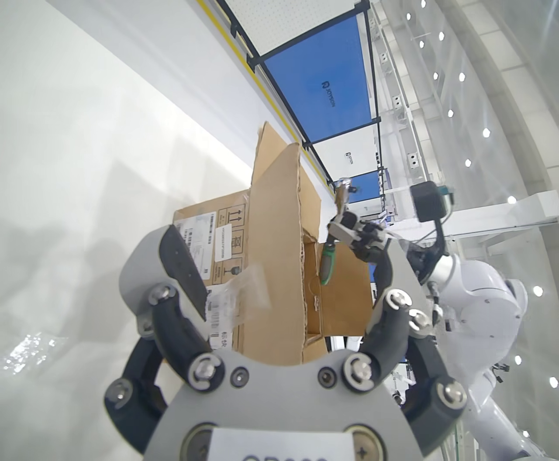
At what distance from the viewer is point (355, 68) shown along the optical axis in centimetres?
210.9

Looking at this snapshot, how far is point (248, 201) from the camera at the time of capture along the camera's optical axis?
0.953 ft

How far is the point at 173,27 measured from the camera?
122.6 centimetres

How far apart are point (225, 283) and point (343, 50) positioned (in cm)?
253.8

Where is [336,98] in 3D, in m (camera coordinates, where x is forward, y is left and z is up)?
(2.460, -0.610, 1.590)

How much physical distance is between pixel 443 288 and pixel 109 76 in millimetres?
577

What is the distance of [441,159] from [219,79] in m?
7.522

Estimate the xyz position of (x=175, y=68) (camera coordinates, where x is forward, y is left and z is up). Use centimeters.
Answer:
(122.1, 67.4, 99.4)

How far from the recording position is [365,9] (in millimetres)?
1587

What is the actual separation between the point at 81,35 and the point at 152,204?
0.827 feet

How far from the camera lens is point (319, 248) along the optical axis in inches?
21.46

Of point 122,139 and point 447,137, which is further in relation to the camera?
point 447,137

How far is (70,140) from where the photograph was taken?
24.0cm

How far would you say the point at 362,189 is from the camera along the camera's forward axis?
15.267 ft

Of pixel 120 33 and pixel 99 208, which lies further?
pixel 120 33

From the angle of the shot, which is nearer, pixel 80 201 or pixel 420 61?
pixel 80 201

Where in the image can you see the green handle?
(327,267)

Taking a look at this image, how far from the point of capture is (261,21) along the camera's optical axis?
1.702 metres
